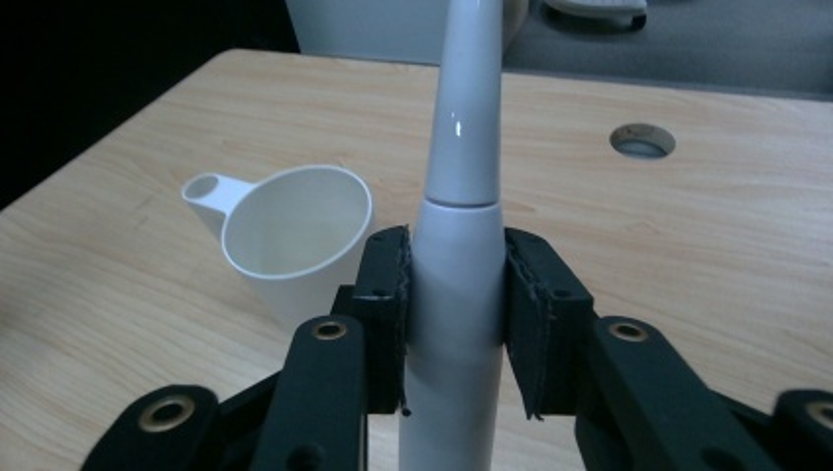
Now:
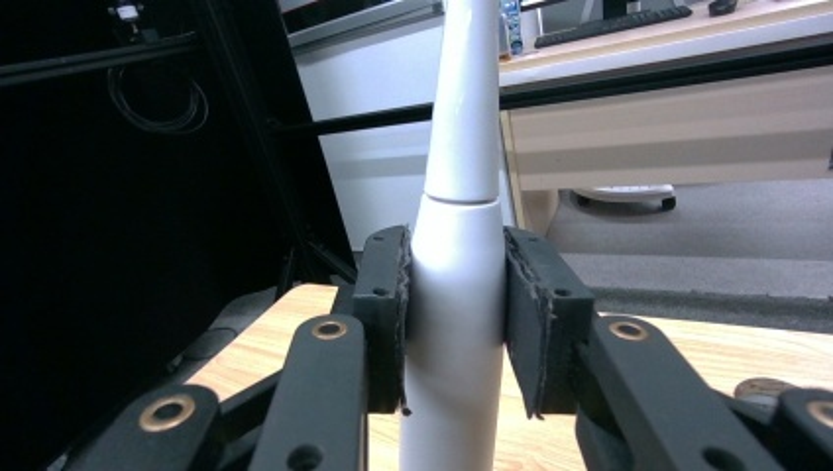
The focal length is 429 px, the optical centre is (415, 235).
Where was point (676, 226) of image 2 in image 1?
[639, 48]
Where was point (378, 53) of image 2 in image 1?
out of view
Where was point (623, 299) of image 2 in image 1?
hidden
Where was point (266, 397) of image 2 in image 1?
on the gripper
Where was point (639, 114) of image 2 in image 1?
out of view
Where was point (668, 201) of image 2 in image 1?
[639, 19]
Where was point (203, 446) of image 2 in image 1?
on the gripper
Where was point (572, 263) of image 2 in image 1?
[528, 80]
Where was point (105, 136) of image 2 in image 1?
out of view
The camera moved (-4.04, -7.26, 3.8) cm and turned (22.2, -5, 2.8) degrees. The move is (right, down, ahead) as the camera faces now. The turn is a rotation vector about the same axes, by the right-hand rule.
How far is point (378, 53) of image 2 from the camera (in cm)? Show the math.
Same point in image 1: out of view, so can't triangulate
Depth by eye ~ 137.2 cm
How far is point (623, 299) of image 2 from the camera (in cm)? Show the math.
Same point in image 1: hidden, so can't triangulate
Depth by eye ~ 131.3 cm
